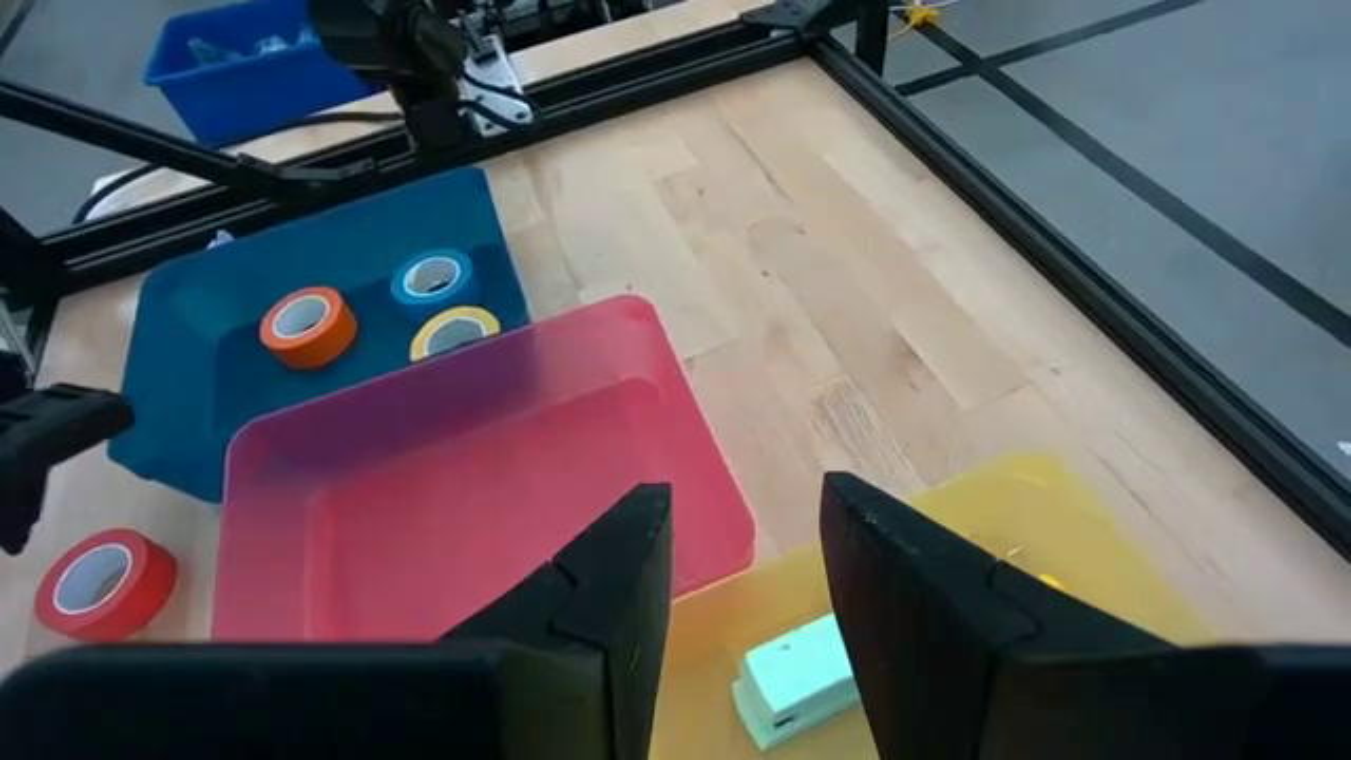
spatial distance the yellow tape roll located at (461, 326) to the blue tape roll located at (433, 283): 0.07 m
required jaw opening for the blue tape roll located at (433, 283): 0.06 m
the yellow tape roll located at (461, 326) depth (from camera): 0.46 m
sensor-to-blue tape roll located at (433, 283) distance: 0.51 m
